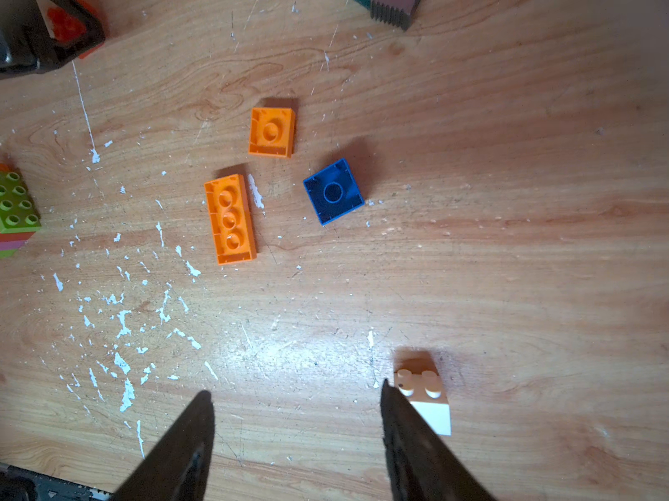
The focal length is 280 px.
the orange brick at x=226, y=192 side relative to gripper (left/right)	Left.
the long lime green brick at x=3, y=188 sideways distance from gripper	Left 31 cm.
side offset the blue brick at x=332, y=188	Right 2 cm.
fingertip plane to the long lime green brick at x=3, y=188	22 cm.
camera range to the orange brick at x=226, y=192	22 cm.
